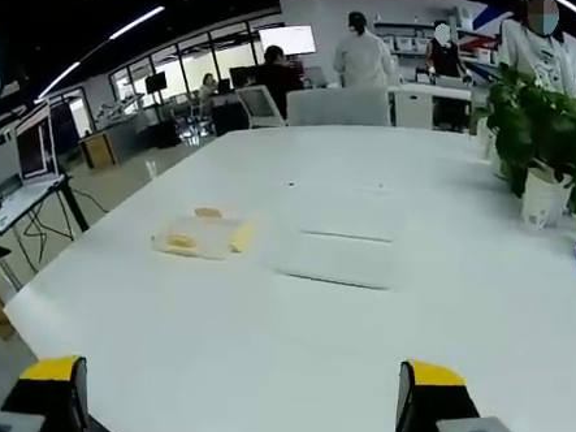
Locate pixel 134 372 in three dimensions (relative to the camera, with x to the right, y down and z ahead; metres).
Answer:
(-0.178, 0.190, 0.252)

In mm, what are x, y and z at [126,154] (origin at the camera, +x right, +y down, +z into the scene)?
(-3012, -1236, 4476)

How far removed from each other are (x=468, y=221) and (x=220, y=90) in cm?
508.7

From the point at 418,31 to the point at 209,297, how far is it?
17.476ft

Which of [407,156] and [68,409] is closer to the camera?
[68,409]

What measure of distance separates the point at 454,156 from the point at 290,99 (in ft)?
2.472

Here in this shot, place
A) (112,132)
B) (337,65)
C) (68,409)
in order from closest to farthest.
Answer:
(68,409), (337,65), (112,132)

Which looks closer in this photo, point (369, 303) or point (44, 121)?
point (369, 303)

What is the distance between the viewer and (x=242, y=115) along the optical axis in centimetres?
429.2

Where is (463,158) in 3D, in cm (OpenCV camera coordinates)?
(55.5, -18.4, 71.7)

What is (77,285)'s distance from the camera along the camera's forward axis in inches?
15.76

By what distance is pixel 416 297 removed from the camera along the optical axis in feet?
1.050

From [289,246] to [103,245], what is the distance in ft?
1.399

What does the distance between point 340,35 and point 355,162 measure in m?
4.693

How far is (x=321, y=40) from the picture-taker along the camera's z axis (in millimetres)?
4269

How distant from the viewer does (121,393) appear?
22.4cm

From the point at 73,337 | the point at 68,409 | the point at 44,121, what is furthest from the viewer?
the point at 44,121

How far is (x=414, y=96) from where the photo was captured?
236.8cm

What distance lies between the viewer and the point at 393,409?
0.202m

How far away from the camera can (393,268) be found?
0.372 m

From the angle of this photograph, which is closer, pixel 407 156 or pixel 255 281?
pixel 255 281

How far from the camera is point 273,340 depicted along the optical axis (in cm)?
29.3

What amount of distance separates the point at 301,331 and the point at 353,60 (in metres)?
2.337
